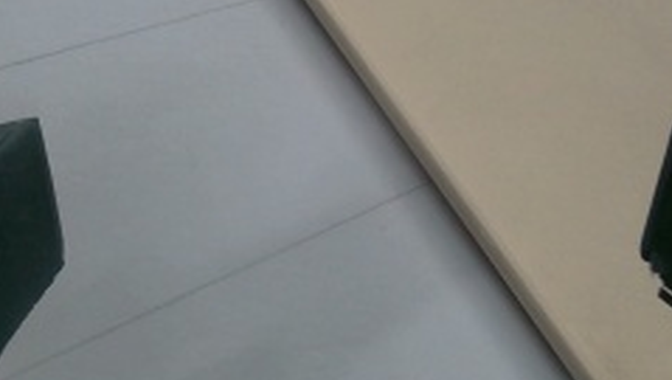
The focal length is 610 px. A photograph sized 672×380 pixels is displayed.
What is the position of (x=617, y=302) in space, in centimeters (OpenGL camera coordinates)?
(8.9, -3.6, -19.6)

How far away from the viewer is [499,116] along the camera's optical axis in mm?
221

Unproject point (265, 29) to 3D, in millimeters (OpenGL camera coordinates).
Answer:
(-25, 57, -218)

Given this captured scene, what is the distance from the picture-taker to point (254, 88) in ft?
0.669

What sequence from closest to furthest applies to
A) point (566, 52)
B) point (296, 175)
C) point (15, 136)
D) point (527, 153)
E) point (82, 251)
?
point (15, 136), point (82, 251), point (296, 175), point (527, 153), point (566, 52)

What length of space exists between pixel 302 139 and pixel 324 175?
0.015 metres

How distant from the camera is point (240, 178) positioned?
186mm

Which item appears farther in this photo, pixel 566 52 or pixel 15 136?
pixel 566 52

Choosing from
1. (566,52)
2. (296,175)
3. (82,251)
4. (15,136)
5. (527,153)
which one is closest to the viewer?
(15,136)

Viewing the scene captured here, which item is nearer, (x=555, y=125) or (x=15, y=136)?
(x=15, y=136)

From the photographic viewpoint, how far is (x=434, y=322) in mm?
179

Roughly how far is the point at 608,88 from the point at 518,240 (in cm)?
8.6

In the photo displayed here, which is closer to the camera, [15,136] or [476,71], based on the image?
[15,136]

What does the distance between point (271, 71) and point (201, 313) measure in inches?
3.47

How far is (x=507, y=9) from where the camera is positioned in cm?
25.0

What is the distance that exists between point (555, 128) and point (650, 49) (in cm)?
7.1

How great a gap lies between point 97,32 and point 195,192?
6.8 centimetres

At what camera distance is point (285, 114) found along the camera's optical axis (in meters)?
0.202

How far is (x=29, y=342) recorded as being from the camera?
14.9 centimetres

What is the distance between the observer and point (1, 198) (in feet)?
0.241

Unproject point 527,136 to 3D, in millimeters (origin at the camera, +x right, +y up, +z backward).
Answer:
(68, 19, -220)

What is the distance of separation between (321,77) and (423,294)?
0.271 ft

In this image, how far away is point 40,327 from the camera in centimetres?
15.1
